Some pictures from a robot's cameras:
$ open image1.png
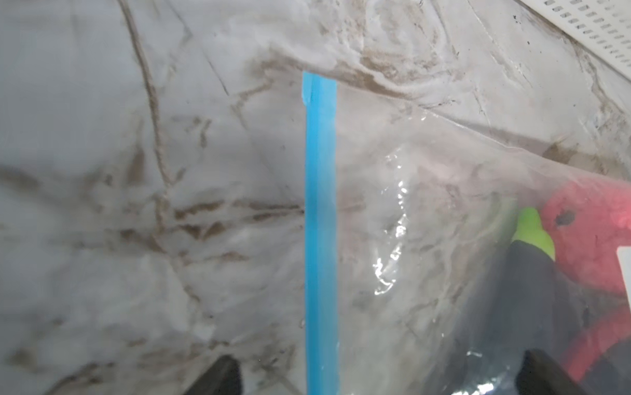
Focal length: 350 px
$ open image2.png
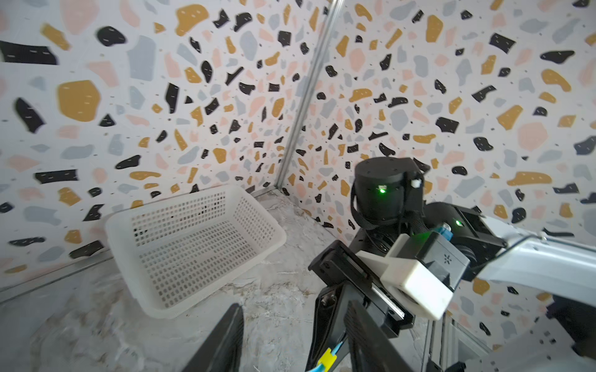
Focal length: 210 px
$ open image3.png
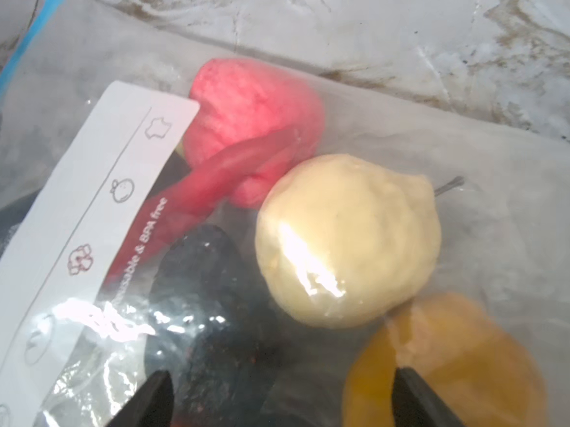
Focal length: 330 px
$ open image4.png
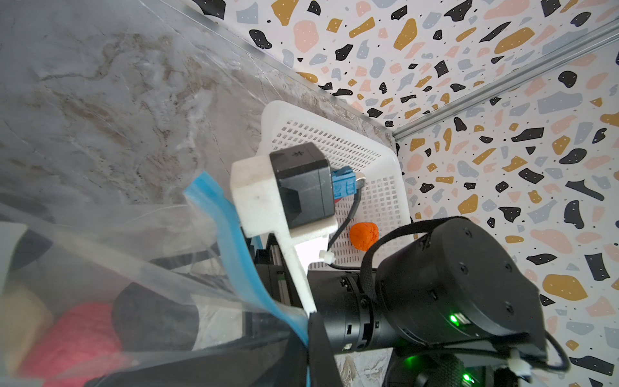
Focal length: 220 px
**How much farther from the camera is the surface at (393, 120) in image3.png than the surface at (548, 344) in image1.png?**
37 mm.

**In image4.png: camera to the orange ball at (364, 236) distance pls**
456 mm.

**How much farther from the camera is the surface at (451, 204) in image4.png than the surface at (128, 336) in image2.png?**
280 mm.

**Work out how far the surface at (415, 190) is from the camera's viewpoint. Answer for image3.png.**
127 mm.

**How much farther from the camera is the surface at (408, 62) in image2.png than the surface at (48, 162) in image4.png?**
409 mm.

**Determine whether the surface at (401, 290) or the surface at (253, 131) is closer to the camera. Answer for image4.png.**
The surface at (401, 290).

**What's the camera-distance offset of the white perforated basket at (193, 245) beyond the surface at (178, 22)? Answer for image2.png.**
192 mm.

